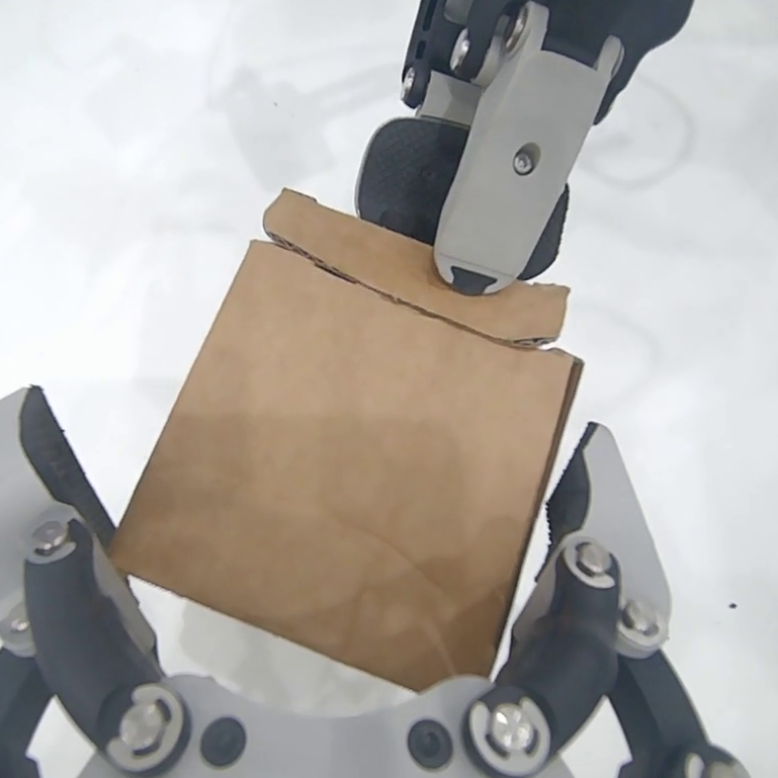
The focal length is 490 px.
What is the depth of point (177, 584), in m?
0.09
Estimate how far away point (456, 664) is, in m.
0.09
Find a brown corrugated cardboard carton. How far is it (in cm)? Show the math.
Pixel: (344, 481)
Edge pixels: (289, 638), (432, 264)
Size in pixels = √((432 − 289)² + (638 − 264)²) = 400 px
Actual size ≈ 8.7 cm
Distance = focal length × actual size ÷ size in pixels = 490 × 8.7 ÷ 400 = 10.7 cm
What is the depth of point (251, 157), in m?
0.21
